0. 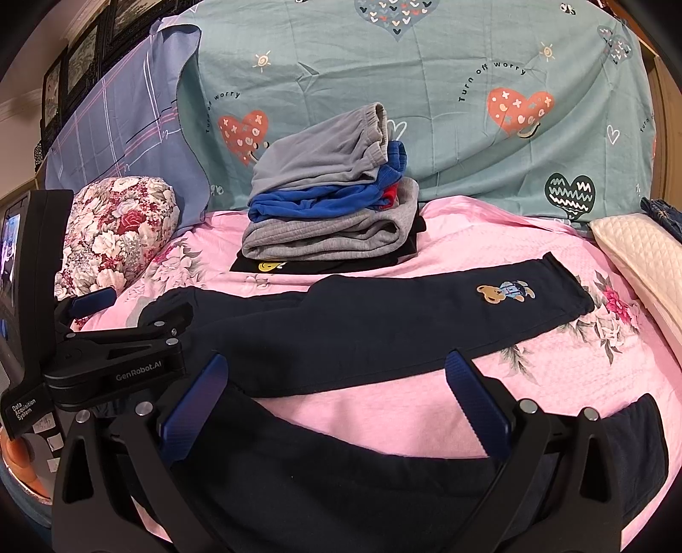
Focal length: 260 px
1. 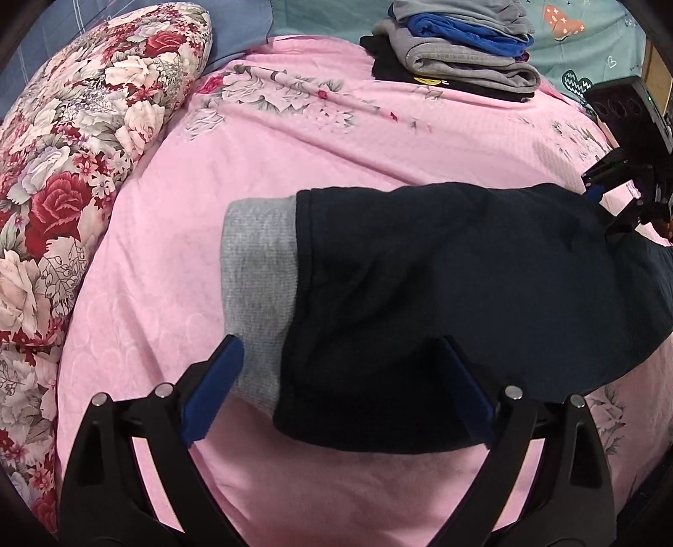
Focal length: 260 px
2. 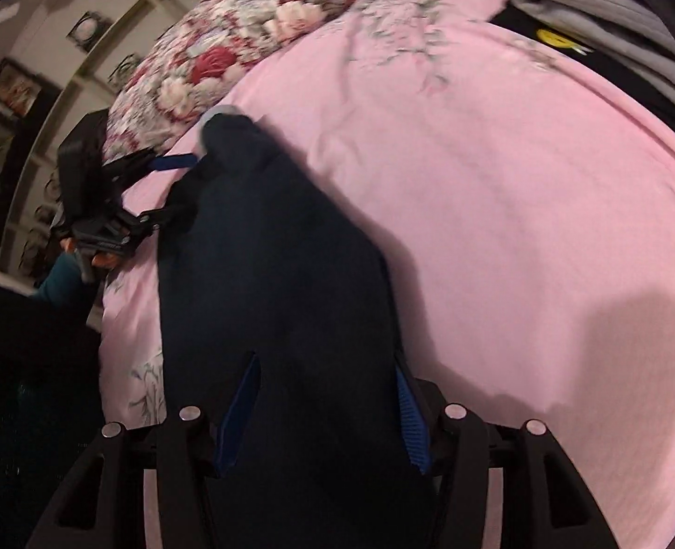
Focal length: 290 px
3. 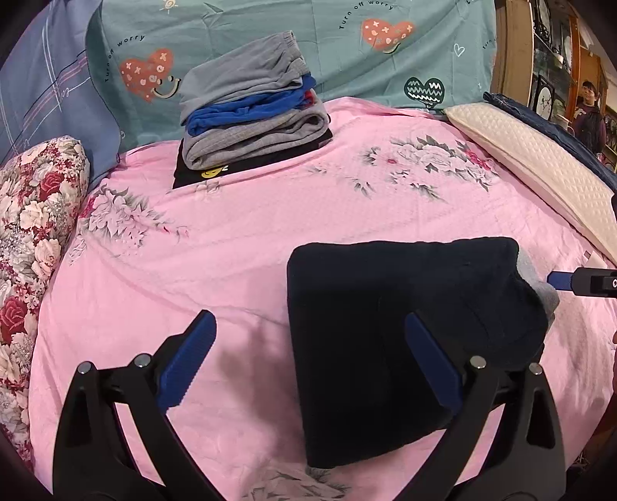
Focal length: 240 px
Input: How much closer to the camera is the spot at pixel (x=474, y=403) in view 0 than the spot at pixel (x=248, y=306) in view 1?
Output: 0.035 m
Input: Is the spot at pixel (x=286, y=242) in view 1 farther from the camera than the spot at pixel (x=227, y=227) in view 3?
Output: No
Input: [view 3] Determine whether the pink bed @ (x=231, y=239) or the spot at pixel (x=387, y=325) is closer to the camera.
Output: The spot at pixel (x=387, y=325)
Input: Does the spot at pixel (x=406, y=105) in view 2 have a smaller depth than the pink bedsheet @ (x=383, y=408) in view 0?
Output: Yes
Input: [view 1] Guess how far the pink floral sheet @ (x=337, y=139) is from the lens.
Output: 0.223 m
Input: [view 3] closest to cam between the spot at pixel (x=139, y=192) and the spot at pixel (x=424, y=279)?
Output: The spot at pixel (x=424, y=279)
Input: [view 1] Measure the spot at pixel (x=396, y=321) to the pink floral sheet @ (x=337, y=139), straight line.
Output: 0.182 m
